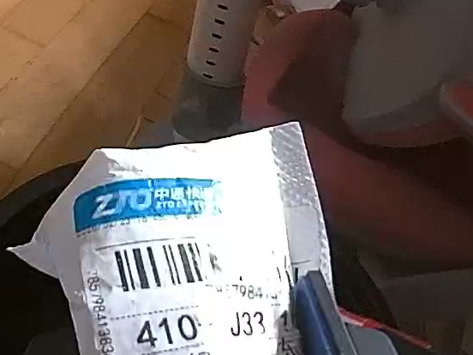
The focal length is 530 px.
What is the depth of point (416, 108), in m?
0.424
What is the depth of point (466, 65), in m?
0.377
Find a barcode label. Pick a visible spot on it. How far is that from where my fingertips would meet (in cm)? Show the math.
Where the fingertips would meet: at (207, 298), depth ≈ 13.1 cm
Barcode label: at (171, 261), depth ≈ 9.9 cm
Forward = object depth − fingertip depth = 9.9 − 13.1 = -3.2 cm
Right of the fingertips ≈ -0.7 cm
Down from the fingertips ≈ -1.6 cm
Total distance = √(forward² + right² + down²) = √((-3.2)² + (-0.7)² + (-1.6)²) = 3.6 cm
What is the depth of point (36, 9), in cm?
112.3
